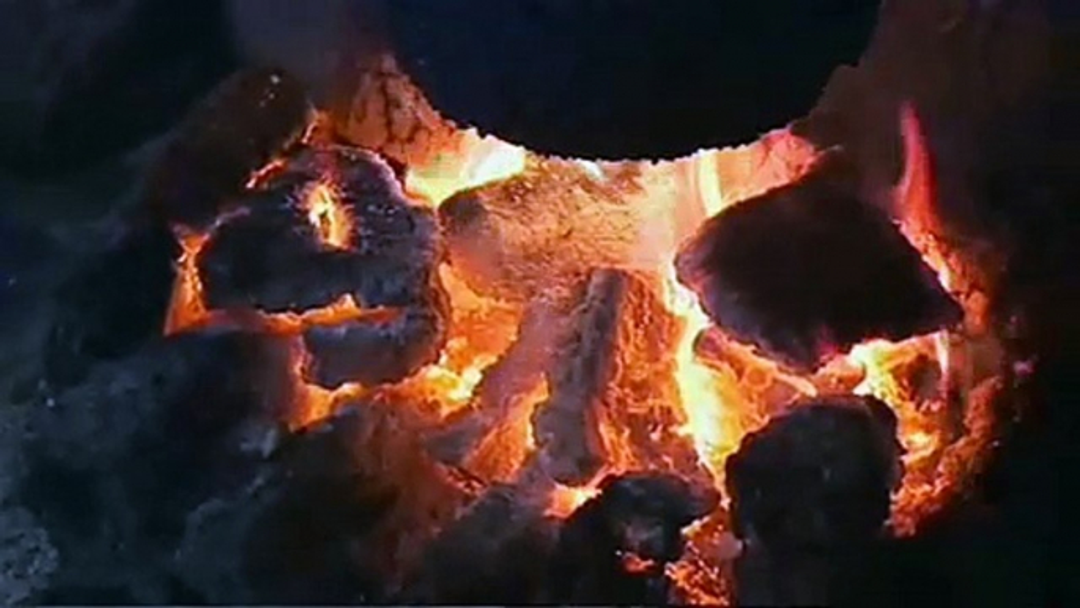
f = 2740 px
Could you estimate how far the charred log seen at <811, 274> is from the camera? Round it.
about 1.2 meters
